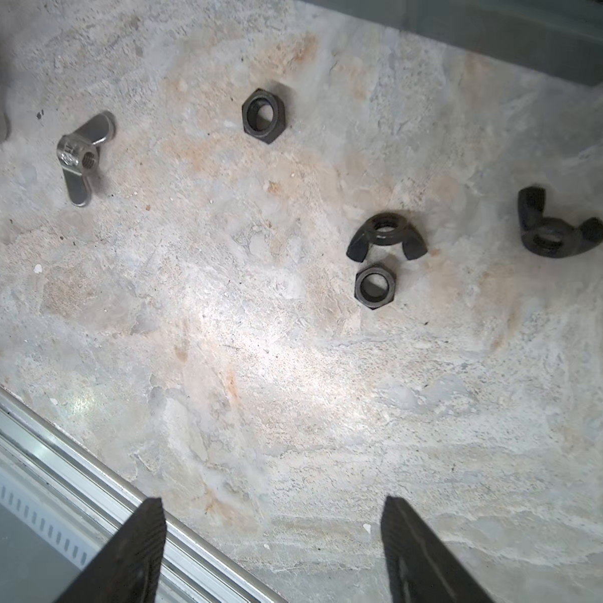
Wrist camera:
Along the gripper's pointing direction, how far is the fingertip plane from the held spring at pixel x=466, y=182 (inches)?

Not in this picture.

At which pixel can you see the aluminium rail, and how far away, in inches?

x=56, y=433, 12 inches

